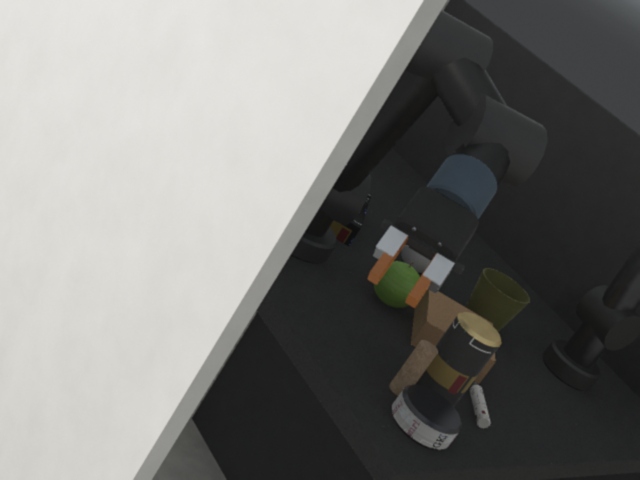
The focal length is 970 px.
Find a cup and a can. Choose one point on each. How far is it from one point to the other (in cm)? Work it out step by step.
Cup: at (495, 300), depth ≈ 152.6 cm
Can: at (460, 356), depth ≈ 123.2 cm
Difference across the image ≈ 11.0 cm
Depth difference = 152.6 - 123.2 = 29.4 cm
Distance = √(difference across the image² + depth difference²) = √(11.0² + 29.4²) = 31.4 cm
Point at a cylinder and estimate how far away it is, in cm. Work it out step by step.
Position in the image: (414, 366)
Opposite edges: (395, 393), (431, 343)
Size in the image = √((431 - 395)² + (393 - 343)²) = 62 px
Physical size ≈ 8.1 cm
Depth = focal length × physical size / size in the image = 970 × 8.1 / 62 = 126.7 cm
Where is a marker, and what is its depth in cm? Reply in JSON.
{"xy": [479, 406], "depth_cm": 131.0}
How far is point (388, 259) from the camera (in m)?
1.098
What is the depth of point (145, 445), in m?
0.823
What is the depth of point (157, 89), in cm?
87.9
